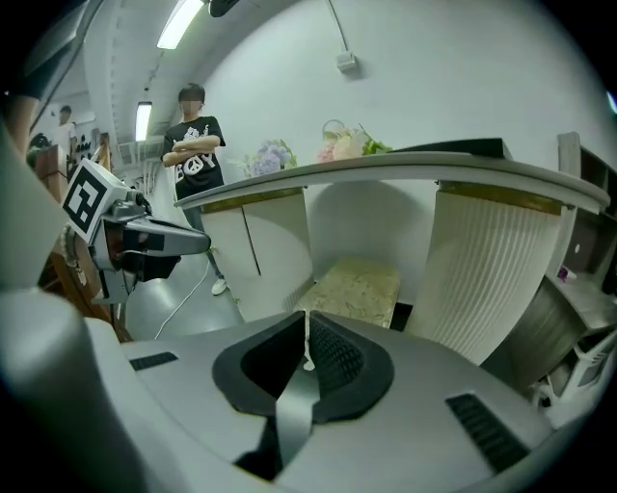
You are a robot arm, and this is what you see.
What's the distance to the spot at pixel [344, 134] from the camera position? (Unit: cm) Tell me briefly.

Roughly 19.7 centimeters.

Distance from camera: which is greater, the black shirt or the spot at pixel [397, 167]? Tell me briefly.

Farther: the black shirt

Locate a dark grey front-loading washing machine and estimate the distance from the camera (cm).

I'd need a view that shows the dark grey front-loading washing machine, and this one doesn't.

